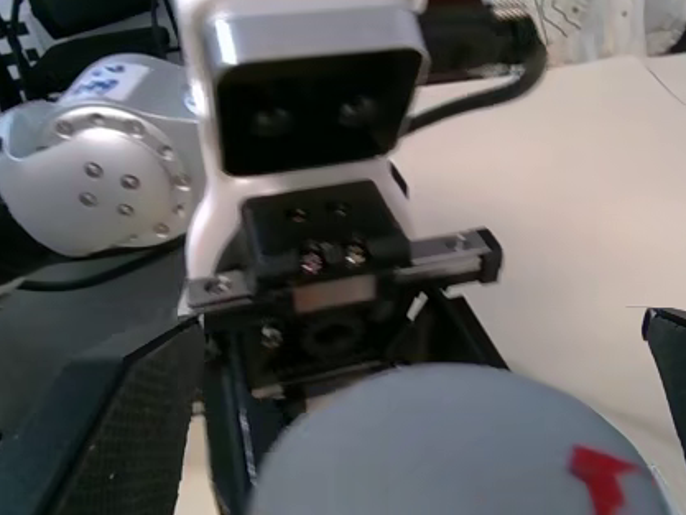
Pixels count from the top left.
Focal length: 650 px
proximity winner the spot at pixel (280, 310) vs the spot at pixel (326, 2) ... The spot at pixel (326, 2)
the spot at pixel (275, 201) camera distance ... 6.1 inches
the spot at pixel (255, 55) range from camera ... 4.4 inches
